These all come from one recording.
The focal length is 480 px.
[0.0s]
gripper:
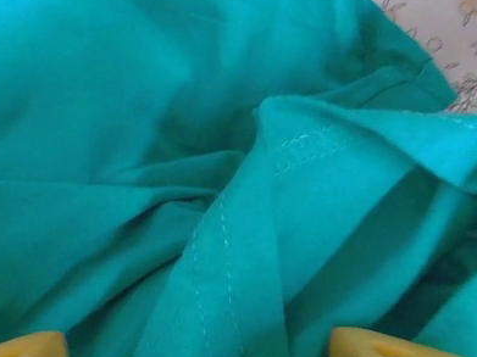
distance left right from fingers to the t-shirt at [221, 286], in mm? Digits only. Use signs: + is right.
5
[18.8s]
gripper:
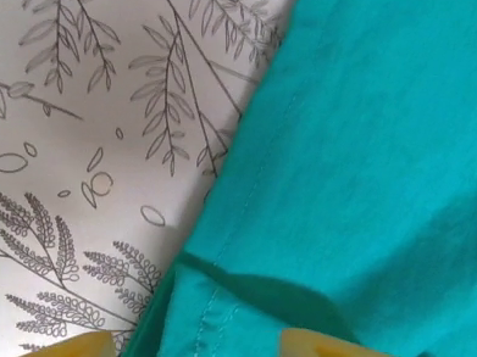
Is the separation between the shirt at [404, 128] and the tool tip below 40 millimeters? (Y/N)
N
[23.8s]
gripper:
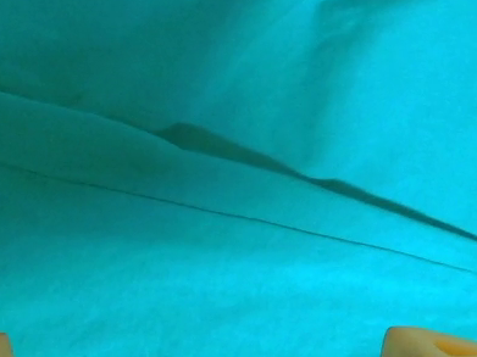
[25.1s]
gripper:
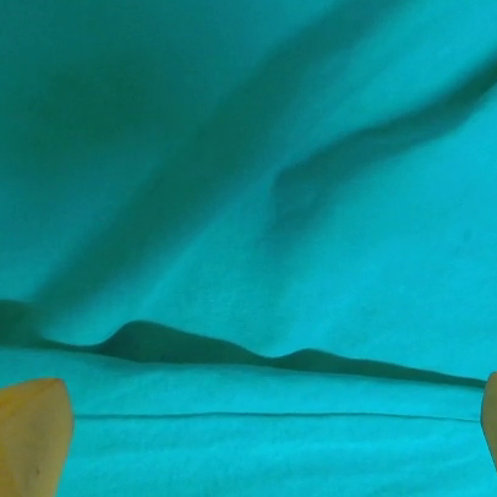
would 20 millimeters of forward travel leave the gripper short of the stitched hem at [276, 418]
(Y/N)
Y
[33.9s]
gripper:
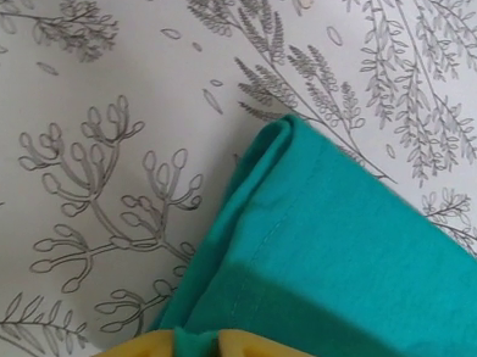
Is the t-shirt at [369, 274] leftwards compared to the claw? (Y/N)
N
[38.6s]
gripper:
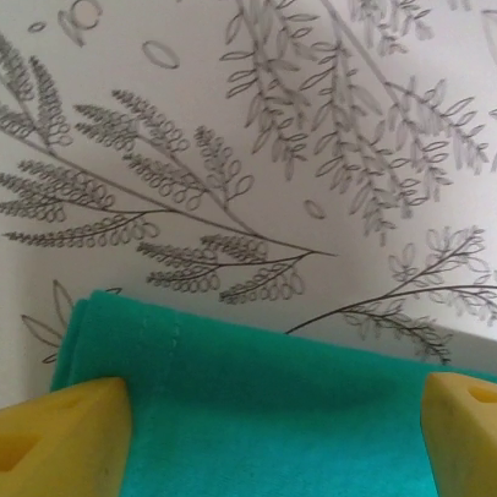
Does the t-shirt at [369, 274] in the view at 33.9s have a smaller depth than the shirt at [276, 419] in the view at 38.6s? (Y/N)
N
